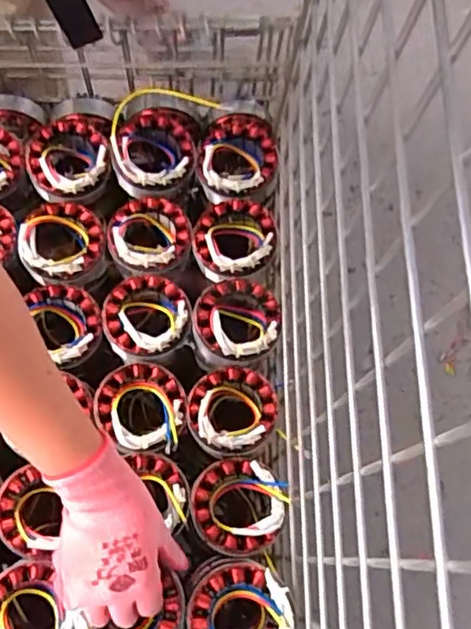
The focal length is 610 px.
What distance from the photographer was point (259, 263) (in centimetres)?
62.3

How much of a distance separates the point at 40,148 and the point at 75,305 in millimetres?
173

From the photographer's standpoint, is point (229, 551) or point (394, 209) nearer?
point (229, 551)

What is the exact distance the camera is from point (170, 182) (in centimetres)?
65.3

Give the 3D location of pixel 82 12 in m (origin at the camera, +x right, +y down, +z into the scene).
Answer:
(-0.140, -0.272, 0.578)

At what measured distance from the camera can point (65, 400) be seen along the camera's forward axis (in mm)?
410

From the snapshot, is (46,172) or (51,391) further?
(46,172)

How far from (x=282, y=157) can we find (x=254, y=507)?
0.36 m

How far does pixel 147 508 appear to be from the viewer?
441 mm

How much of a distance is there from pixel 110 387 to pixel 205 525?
15.8 centimetres

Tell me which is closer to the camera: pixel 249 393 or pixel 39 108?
pixel 249 393

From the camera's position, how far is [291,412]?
0.55m

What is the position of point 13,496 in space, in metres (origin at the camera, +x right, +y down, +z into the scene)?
(-0.203, 0.166, 0.534)

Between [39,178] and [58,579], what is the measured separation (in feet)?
1.34

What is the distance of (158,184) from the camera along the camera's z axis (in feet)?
2.13

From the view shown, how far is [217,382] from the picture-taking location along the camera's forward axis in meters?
0.59

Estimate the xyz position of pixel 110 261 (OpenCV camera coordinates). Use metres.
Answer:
(-0.133, -0.056, 0.651)

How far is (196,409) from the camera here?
57.3cm

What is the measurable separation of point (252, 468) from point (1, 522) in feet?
0.76

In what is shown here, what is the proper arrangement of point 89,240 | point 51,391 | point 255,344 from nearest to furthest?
point 51,391 → point 255,344 → point 89,240

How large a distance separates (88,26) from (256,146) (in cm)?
20.1

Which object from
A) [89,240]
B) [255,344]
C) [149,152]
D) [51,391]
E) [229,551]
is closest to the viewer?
[51,391]

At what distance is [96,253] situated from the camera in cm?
62.7
